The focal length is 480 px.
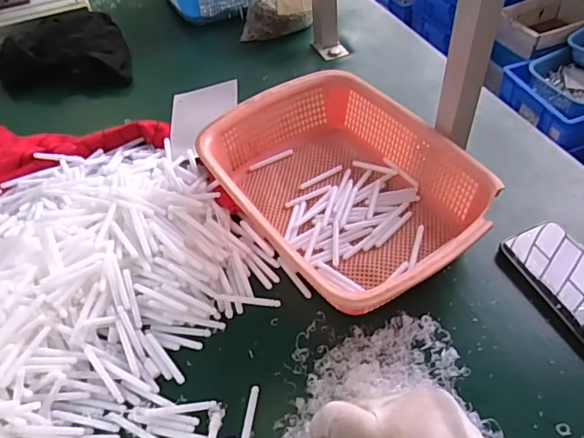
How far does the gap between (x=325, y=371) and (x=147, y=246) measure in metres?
0.22

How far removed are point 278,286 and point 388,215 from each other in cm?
14.2

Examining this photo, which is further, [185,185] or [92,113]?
[92,113]

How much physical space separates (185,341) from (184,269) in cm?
7.0

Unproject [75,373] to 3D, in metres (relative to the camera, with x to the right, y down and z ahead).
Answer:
(-0.190, 0.136, 0.437)

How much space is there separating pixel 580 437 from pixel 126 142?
22.85 inches

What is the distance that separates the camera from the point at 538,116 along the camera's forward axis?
127.1 centimetres

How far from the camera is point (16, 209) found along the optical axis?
56.4 centimetres

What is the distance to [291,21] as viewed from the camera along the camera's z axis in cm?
75.2

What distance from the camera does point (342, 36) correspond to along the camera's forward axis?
0.78 metres

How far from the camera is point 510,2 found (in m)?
1.46

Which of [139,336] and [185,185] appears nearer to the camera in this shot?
[139,336]

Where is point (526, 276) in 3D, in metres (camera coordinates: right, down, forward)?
(0.232, 0.057, 0.458)

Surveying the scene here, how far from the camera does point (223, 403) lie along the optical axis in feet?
1.36

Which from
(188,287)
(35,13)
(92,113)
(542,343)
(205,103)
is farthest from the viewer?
(35,13)

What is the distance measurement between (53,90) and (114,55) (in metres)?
0.10

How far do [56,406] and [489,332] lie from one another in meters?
0.39

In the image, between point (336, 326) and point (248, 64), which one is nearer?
point (336, 326)

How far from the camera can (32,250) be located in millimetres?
480

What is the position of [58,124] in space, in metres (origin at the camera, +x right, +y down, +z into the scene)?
(-0.356, -0.146, 0.765)

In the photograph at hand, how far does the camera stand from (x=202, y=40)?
0.82 metres

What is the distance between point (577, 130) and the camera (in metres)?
1.19

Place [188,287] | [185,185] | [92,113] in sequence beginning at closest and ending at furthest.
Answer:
[188,287] → [185,185] → [92,113]
